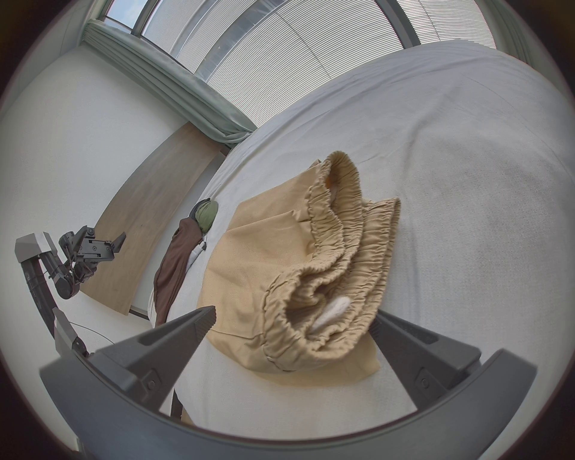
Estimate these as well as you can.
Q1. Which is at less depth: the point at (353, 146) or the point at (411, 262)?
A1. the point at (411, 262)

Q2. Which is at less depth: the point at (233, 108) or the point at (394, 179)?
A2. the point at (394, 179)

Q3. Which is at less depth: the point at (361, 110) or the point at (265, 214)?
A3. the point at (265, 214)

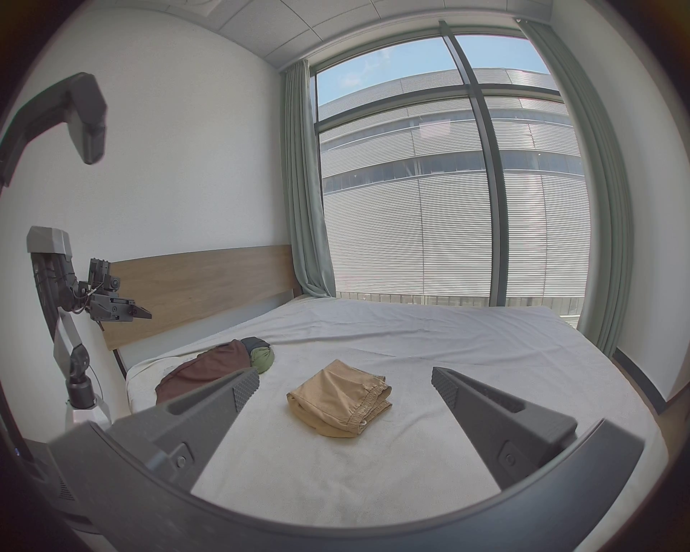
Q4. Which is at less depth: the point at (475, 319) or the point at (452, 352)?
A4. the point at (452, 352)

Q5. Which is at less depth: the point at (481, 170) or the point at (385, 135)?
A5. the point at (481, 170)

